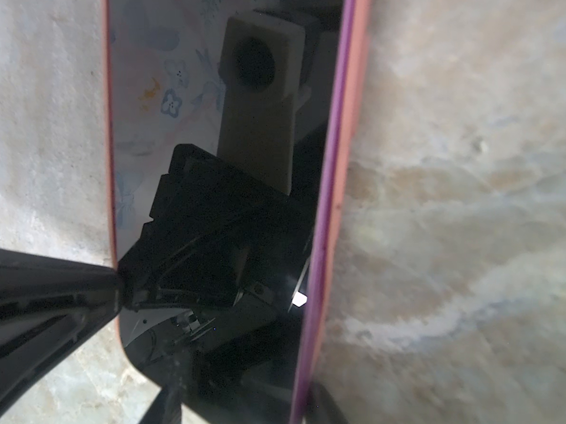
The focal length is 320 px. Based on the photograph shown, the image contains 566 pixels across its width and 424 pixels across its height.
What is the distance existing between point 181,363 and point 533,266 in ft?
0.309

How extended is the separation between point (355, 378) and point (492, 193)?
0.056 m

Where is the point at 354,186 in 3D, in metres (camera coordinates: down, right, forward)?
(-0.006, 0.017, 0.082)

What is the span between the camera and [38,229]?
0.135 metres

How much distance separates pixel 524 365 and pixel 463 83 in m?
0.058

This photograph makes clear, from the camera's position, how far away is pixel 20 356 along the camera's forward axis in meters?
0.082

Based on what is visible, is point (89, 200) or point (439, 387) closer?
point (439, 387)

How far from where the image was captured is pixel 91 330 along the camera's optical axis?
0.096 metres

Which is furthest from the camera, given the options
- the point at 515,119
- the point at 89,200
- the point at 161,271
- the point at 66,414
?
the point at 66,414

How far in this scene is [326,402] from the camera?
3.25 inches

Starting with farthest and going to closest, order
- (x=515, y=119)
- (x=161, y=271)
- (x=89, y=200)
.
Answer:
(x=89, y=200) → (x=161, y=271) → (x=515, y=119)

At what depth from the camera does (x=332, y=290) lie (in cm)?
8.9

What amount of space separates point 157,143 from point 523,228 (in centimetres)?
9.2

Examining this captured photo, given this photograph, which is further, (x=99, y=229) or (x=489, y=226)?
(x=99, y=229)

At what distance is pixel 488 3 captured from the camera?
6.7 centimetres

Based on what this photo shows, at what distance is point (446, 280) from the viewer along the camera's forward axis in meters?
0.079

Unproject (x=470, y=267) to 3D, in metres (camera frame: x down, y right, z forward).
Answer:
(0.012, 0.041, 0.077)

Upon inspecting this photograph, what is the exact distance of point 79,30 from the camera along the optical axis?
0.105 m

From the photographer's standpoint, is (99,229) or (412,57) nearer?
(412,57)

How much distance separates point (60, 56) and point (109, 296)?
85 mm

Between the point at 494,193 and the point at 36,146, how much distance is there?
6.27 inches

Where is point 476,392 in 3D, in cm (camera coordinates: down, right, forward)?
(4.0, 4.5, 8.1)

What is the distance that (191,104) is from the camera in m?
0.087
